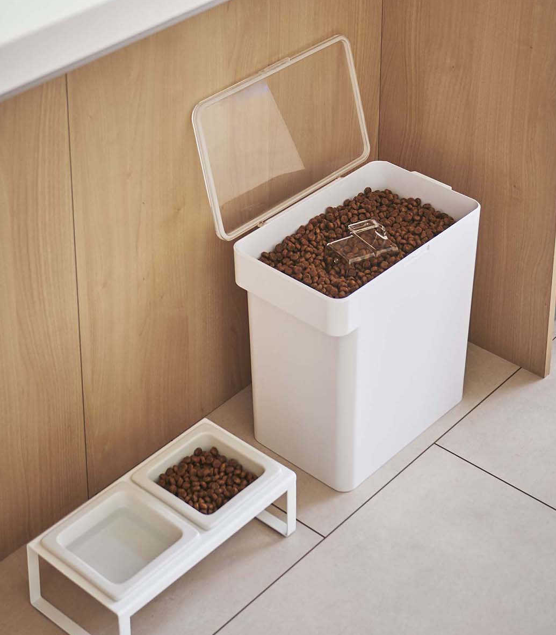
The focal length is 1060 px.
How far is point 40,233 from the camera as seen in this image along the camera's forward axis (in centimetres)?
149

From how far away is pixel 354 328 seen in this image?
164 cm

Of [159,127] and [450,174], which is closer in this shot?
[159,127]

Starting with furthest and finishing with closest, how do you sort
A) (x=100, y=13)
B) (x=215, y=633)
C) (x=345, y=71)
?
(x=345, y=71) → (x=215, y=633) → (x=100, y=13)

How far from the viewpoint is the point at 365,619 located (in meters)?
1.61

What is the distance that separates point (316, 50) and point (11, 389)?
2.51 feet

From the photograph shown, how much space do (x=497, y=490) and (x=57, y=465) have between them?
0.75 m

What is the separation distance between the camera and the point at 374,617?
1612mm

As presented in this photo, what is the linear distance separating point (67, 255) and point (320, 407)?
0.50m

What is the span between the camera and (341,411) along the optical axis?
5.71ft

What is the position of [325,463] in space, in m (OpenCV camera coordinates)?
(0.08, 0.25, 1.83)

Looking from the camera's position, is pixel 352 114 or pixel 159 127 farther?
pixel 352 114

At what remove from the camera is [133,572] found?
5.29 ft

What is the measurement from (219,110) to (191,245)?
0.23 meters

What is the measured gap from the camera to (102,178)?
1.54m

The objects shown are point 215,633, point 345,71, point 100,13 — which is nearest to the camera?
point 100,13

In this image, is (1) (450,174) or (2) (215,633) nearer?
(2) (215,633)

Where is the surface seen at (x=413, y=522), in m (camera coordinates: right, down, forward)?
(0.23, 0.34, 1.77)

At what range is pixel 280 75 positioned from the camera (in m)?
1.76

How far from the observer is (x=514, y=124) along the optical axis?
6.07 ft

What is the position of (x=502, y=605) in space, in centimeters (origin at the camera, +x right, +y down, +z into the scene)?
(34, 44, 163)

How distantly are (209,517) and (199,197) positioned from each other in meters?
0.52

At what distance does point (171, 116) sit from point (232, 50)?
6.2 inches
